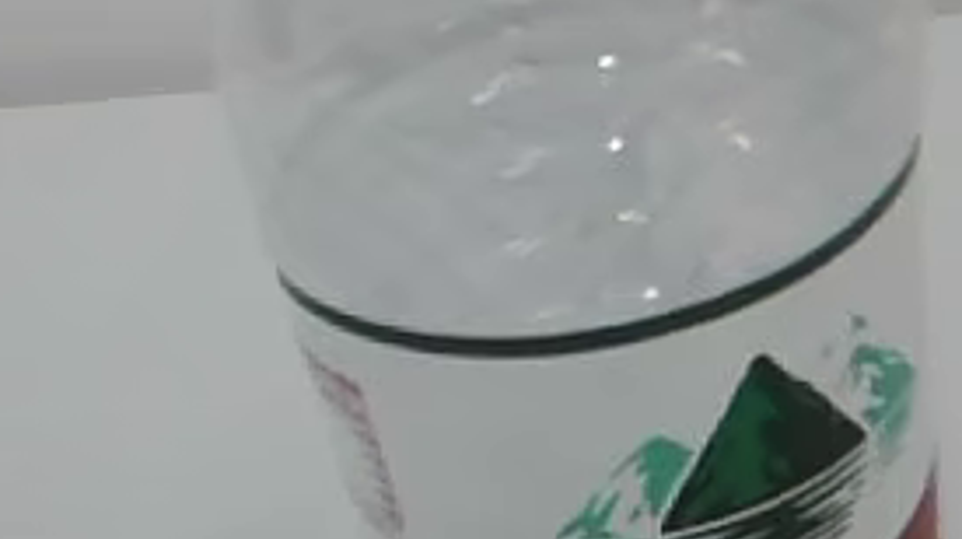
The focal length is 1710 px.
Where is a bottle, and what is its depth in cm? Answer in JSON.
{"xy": [571, 22], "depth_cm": 13.8}
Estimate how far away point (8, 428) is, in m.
0.38
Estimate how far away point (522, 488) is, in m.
0.16
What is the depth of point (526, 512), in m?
0.16
